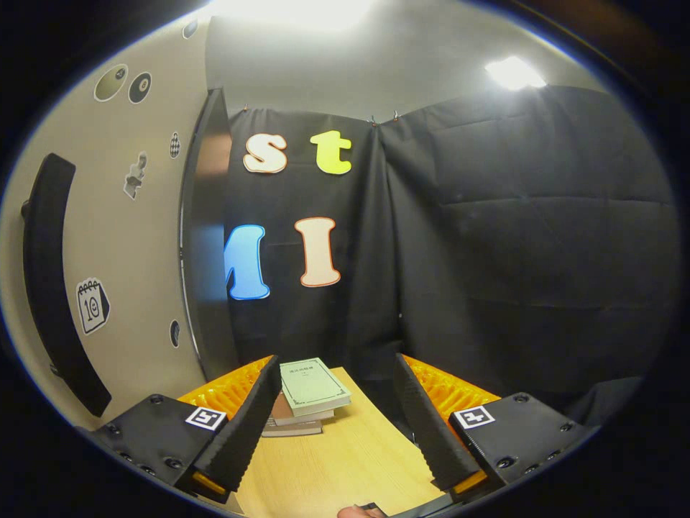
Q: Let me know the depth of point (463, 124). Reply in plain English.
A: 677 mm, roughly.
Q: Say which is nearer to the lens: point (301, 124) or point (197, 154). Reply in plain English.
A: The closer one is point (197, 154).
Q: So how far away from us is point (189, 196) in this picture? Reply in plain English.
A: About 287 mm.
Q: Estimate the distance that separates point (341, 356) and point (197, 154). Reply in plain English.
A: Around 884 mm, point to point.
